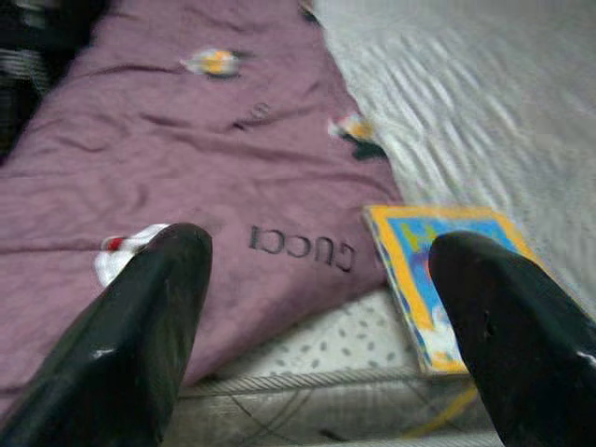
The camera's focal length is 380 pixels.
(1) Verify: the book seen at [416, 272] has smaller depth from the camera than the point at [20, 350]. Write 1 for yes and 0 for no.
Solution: 0
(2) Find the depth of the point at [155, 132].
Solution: 517 mm
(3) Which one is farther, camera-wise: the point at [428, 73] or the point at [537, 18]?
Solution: the point at [537, 18]
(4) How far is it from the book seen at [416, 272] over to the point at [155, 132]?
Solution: 390 mm
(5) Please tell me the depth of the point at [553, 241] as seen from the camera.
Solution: 410 mm
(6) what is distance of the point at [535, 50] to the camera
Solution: 781 mm
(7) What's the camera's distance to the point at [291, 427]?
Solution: 306 mm
